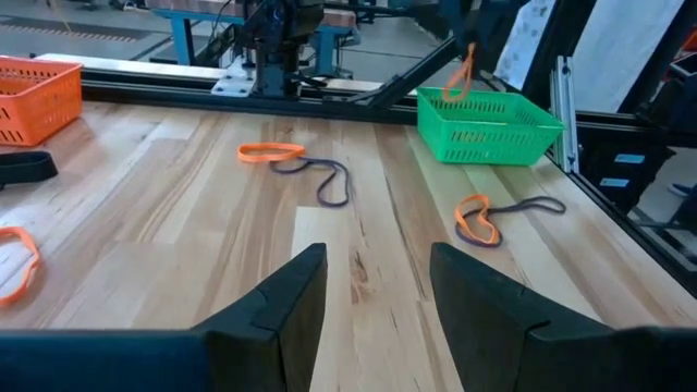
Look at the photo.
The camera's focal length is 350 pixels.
Is the orange basket seen at (25, 124) right of the gripper or left of it?
[A] left
[B] right
Answer: A
How far across, left or right, is the green basket seen at (490, 130) from the jaws?
[A] left: 14 cm
[B] right: 14 cm
Answer: B
What's the distance from my viewpoint to the green basket seen at (490, 130)?
[A] 39 cm
[B] 64 cm
Answer: A
How far forward is the orange basket seen at (25, 124), measured from the fingertips along where the gripper points?
[A] 24 cm
[B] 8 cm
[C] 14 cm
Answer: A
